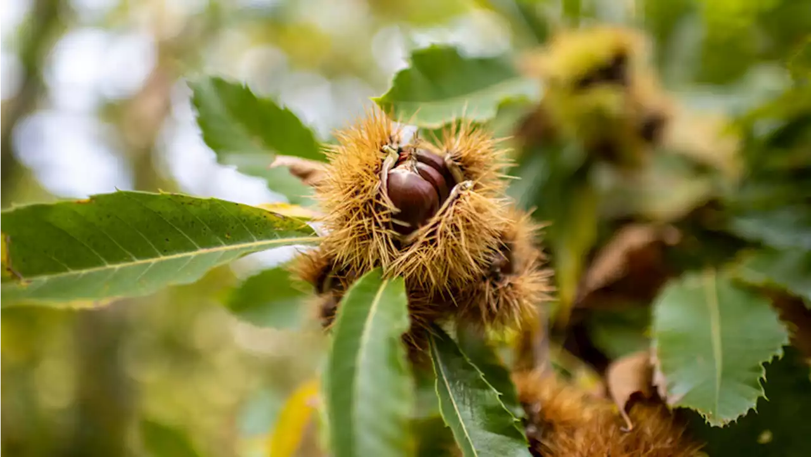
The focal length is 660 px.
Measured from the camera, the green serrated leaf at column 453, row 87 is 10.0 inches away.
The spiky husk at column 358, row 194 has a depth from the camera of 7.7 inches.
Judging by eye, the brown chestnut nut at column 417, row 188 is 7.5 inches from the camera.
